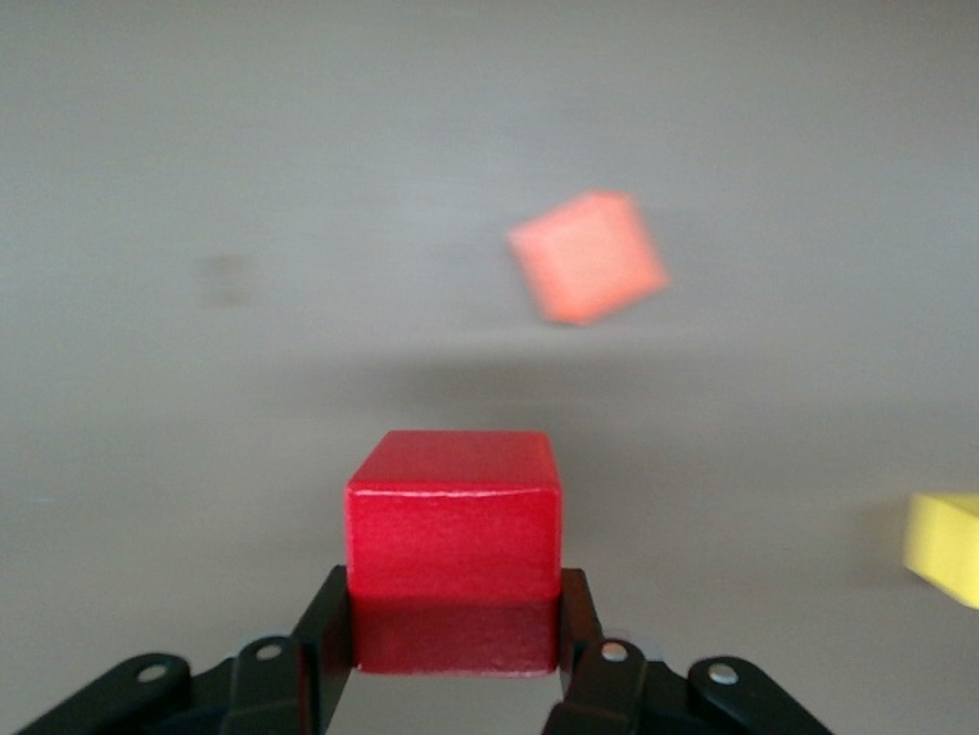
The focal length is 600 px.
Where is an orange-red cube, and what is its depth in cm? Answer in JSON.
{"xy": [589, 256], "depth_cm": 28.9}
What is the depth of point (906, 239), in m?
0.34
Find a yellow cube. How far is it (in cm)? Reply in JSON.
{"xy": [943, 547], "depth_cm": 34.3}
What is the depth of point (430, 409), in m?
0.35
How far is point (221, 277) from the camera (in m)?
0.34
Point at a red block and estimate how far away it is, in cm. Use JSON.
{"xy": [453, 552], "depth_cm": 13.8}
